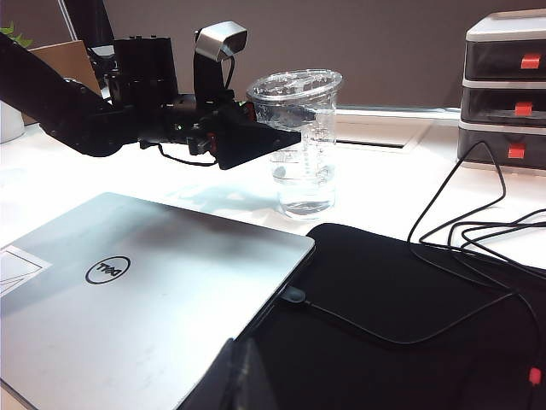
Tell me which way, left or right, the TCP should go for the cup.
[a] left
[b] right

b

How much reach is still needed along the approach axis to get level with the cup?
[a] 9.9 centimeters
[b] 5.7 centimeters
[c] 17.2 centimeters
[d] 29.9 centimeters

d

